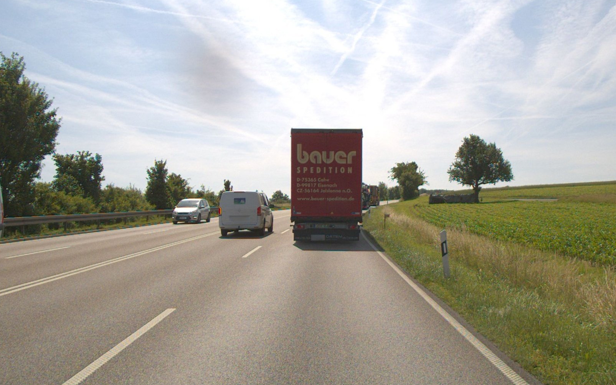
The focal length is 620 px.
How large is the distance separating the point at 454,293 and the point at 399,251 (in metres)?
7.22

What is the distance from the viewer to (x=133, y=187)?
49038mm

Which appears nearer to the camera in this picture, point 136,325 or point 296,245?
point 136,325

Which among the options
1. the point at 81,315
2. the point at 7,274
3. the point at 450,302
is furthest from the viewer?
the point at 7,274

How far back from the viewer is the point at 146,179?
53170mm

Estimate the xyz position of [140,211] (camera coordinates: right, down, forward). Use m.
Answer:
(-12.40, 1.38, 46.02)

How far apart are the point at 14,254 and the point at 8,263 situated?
126 inches

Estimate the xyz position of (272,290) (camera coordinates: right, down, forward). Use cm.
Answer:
(-61, 160, 1065)

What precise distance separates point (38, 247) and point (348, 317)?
1653 centimetres

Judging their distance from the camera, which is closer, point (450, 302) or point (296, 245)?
point (450, 302)

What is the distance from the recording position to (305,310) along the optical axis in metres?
8.62

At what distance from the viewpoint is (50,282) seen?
11.8m

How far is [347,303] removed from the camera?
30.2 feet

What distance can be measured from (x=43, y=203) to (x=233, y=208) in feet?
48.2

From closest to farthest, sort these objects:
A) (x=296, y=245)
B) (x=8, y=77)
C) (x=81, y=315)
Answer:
(x=81, y=315), (x=296, y=245), (x=8, y=77)

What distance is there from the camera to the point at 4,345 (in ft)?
21.7

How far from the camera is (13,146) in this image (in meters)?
29.5

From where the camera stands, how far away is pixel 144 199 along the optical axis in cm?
4962

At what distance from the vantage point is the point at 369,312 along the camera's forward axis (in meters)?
8.56

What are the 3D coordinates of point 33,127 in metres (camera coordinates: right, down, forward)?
(-13.71, -3.07, 31.25)

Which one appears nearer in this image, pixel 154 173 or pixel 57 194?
pixel 57 194

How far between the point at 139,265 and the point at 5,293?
4764mm

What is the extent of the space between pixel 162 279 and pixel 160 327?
4.78 meters
